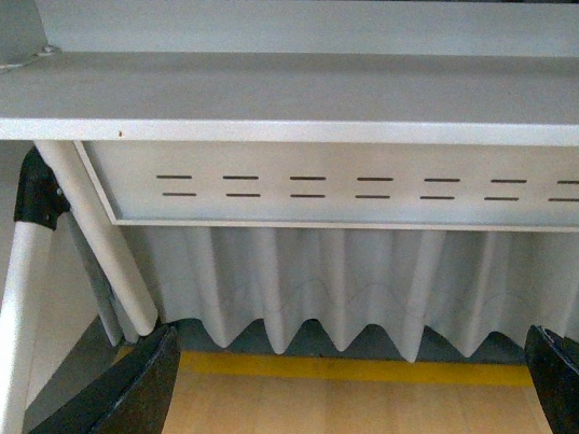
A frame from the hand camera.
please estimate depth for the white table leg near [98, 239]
Approx. 572 millimeters.
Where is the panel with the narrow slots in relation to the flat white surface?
Under it
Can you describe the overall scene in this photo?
A flat, empty white surface spans the upper part of the view, with a panel of narrow slots and a wavy white sheet beneath it. White poles stand at the left, and a yellow strip runs along the edge of a light brown surface at the bottom. Dark gripper fingers poke in at the lower corners.
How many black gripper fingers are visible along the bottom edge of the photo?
Two black gripper fingers are visible.
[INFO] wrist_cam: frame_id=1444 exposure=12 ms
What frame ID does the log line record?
1444
